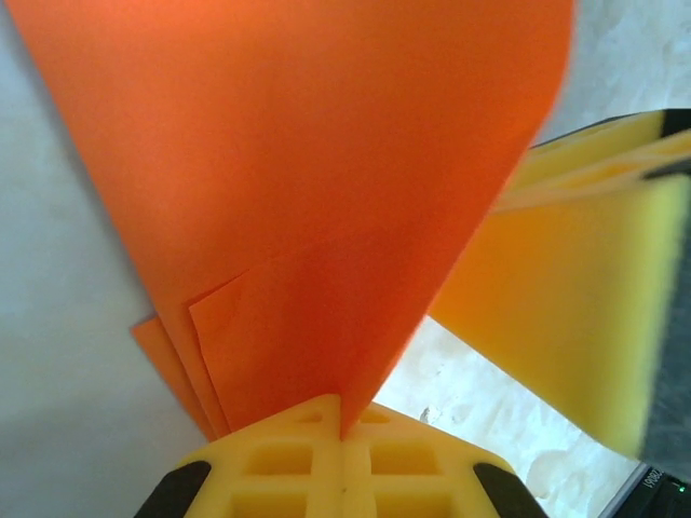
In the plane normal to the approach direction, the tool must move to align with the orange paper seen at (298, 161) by 1.0 centimeters left and 5.1 centimeters up.
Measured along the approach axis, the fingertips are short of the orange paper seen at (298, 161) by 2.3 centimeters.
